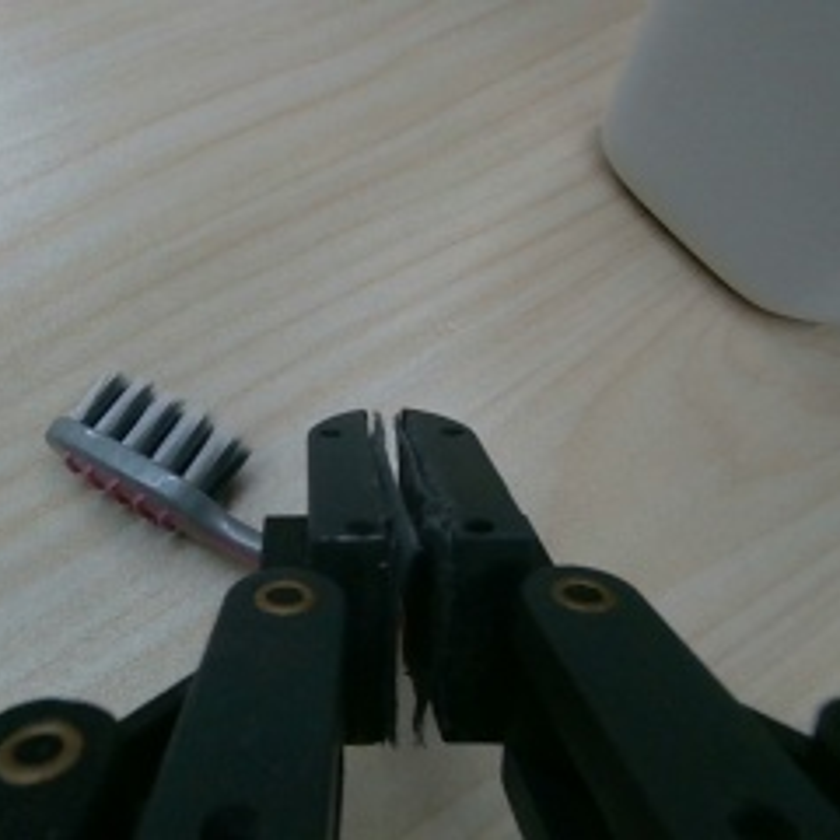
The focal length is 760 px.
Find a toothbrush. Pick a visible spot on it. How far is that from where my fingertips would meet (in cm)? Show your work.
Where the fingertips would meet: pixel (390, 470), depth ≈ 11.4 cm
Toothbrush: pixel (152, 467), depth ≈ 11.7 cm
Ahead = object depth - fingertip depth = 11.7 - 11.4 = 0.3 cm
Right of the fingertips ≈ -3.6 cm
Down from the fingertips ≈ 0.0 cm
Distance = √(ahead² + right² + down²) = √(0.3² + (-3.6)² + 0.0²) = 3.6 cm
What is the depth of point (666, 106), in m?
0.140
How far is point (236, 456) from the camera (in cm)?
12.2
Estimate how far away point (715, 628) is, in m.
0.121
